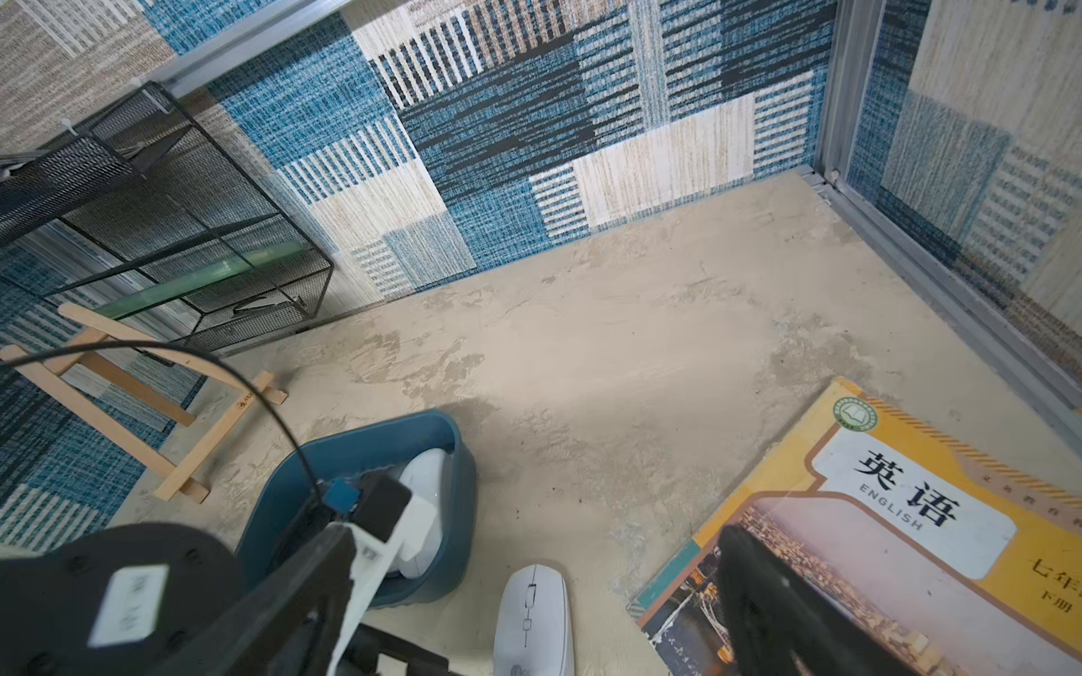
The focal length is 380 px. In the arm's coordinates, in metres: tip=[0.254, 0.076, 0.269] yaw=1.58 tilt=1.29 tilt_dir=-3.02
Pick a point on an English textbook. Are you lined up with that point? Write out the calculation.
English textbook: pixel (879, 526)
Where the gripper would land if lowered straight down: below the image
Error right in the image ≈ 0.168 m
Error up in the image ≈ 0.074 m
Image right, in the arm's axes = (cos(yaw), sin(yaw)) = (cos(1.58), sin(1.58)) = (-0.009, 1.000)
Image up, in the arm's axes = (-sin(yaw), cos(yaw)) = (-1.000, -0.009)
Move = error right × image right + error up × image up = 0.168 × (-0.009, 1.000) + 0.074 × (-1.000, -0.009) = (-0.076, 0.167) m
New position = tip + move = (0.254, 0.076) + (-0.076, 0.167) = (0.178, 0.243) m
Distance to move = √((-0.076)² + 0.167²) = 0.183 m
Lined up (within 0.02 m)? 0.183 ≥ 0.02, so no
